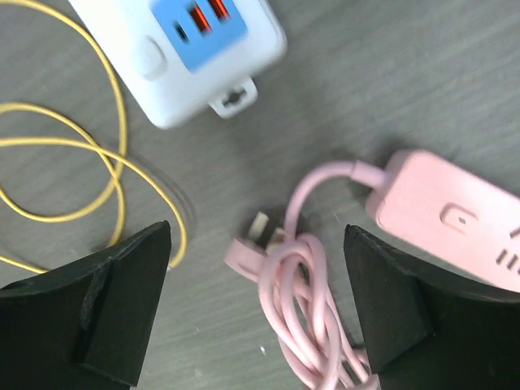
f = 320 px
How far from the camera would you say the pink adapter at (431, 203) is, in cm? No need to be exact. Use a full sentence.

From the lens, the pink adapter at (431, 203) is about 16 cm away.

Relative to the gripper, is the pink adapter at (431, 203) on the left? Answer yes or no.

No.

